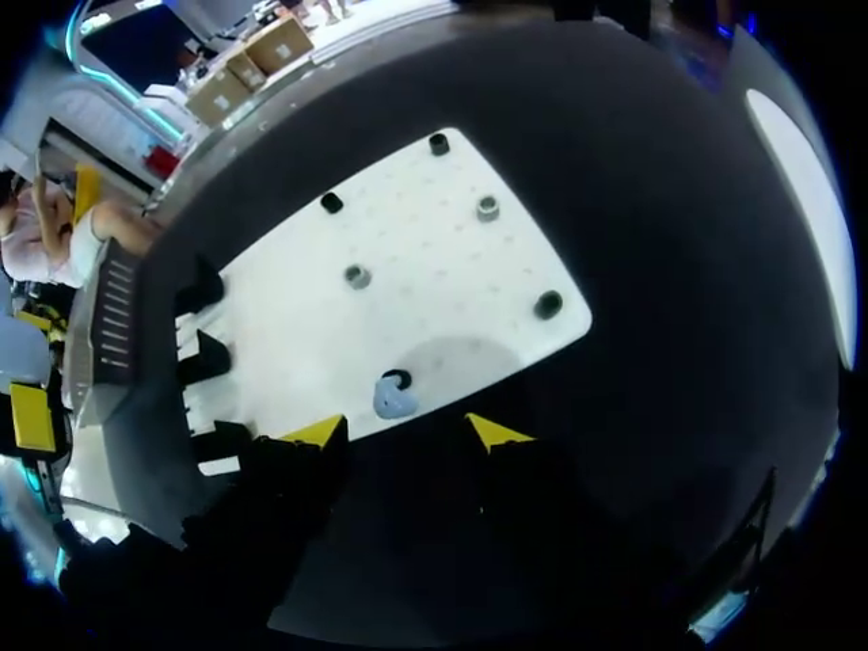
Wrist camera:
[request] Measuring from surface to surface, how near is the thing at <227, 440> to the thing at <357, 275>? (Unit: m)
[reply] ~0.112 metres
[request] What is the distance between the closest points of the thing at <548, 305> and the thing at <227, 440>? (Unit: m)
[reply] ~0.180 metres
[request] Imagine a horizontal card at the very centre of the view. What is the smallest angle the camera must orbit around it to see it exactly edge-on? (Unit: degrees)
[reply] ~73°
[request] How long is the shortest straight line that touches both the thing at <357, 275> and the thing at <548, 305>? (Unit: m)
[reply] ~0.086 metres
